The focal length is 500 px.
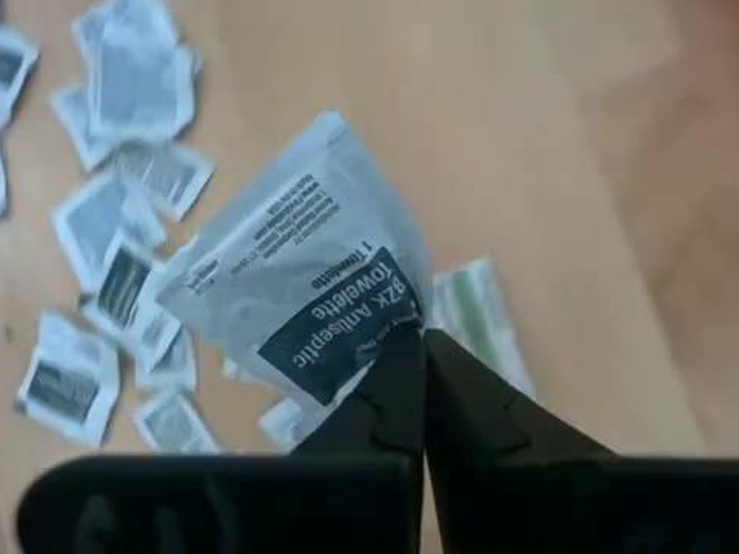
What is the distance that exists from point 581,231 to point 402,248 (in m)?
0.128

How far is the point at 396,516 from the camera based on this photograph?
0.111 feet

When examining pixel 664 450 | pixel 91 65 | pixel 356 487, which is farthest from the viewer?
pixel 91 65

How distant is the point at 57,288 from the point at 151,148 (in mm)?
85

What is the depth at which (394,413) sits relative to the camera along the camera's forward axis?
0.223 feet

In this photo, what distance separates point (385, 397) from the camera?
0.238ft

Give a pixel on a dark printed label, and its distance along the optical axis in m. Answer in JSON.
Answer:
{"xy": [342, 327], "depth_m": 0.108}

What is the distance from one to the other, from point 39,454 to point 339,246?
0.233 meters

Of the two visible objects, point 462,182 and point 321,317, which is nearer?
point 321,317

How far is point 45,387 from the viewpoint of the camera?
0.248 m

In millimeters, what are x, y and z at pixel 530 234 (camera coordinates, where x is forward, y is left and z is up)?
(207, -67, 18)

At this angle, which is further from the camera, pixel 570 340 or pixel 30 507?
pixel 570 340

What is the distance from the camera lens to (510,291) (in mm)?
207

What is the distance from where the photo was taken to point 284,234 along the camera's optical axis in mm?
102

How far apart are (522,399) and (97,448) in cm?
23.5

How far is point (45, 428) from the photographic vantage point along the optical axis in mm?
247

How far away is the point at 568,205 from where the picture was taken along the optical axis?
0.204 metres

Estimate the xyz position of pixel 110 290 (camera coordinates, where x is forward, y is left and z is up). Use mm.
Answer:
(242, 125, -6)
